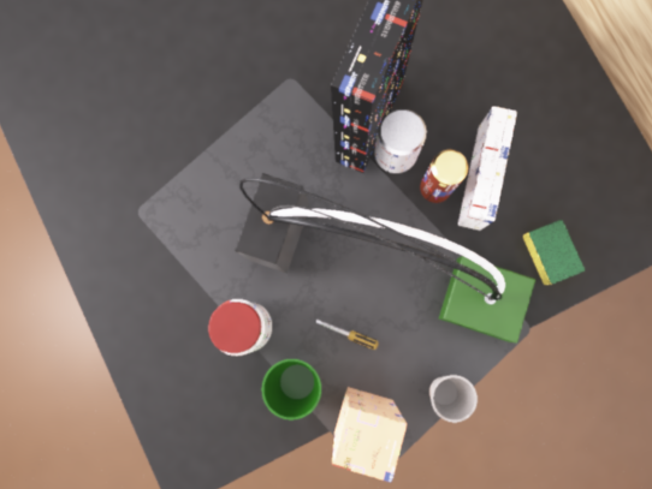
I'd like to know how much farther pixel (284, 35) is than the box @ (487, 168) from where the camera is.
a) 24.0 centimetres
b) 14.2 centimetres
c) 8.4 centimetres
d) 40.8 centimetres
b
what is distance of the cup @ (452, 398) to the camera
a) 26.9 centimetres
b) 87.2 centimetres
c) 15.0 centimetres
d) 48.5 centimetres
b
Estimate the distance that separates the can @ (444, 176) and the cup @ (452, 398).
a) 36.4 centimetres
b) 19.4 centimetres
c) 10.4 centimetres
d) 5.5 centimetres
a
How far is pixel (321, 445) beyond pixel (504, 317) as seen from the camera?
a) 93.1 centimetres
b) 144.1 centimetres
a
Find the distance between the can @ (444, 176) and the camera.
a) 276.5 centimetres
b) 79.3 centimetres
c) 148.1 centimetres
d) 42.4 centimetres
b
